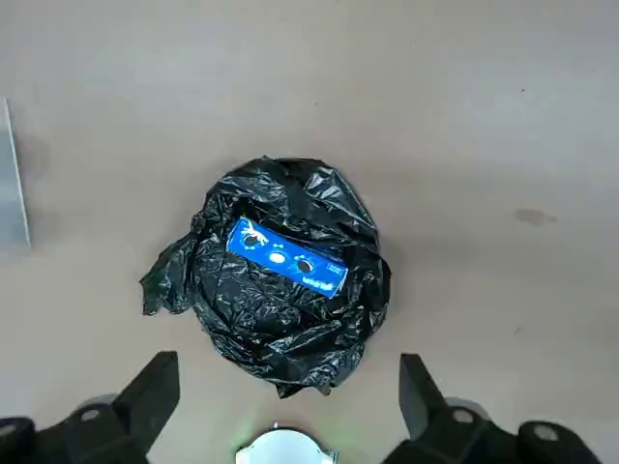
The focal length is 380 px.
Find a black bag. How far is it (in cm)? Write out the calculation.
Position in the image: (280, 338)
Edge pixels: (226, 359), (340, 174)
Size in the image = √((340 − 226)² + (359 − 174)²) = 217 px
True size ≈ 36.1 cm
Depth = focal length × true size / size in the image = 380 × 36.1 / 217 = 63.2 cm
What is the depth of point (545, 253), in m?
0.612
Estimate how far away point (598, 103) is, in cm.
54.3
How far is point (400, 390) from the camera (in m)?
0.139
